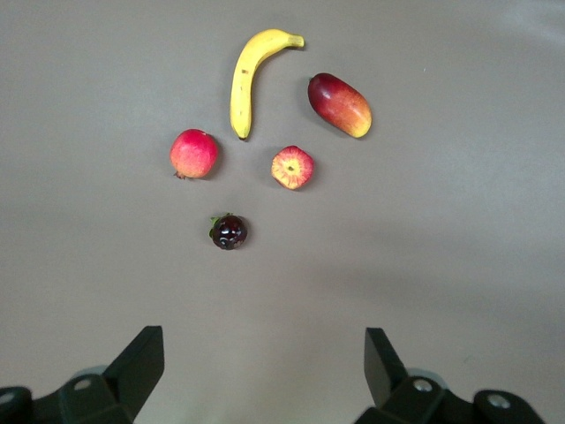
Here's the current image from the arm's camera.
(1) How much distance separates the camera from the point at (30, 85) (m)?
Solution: 0.601 metres.
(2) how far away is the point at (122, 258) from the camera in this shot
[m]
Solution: It's roughly 0.642 metres from the lens.
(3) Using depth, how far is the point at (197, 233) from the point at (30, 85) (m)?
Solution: About 0.393 metres apart.
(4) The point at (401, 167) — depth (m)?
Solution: Roughly 0.594 metres.
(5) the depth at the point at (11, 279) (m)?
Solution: 0.656 metres or so.
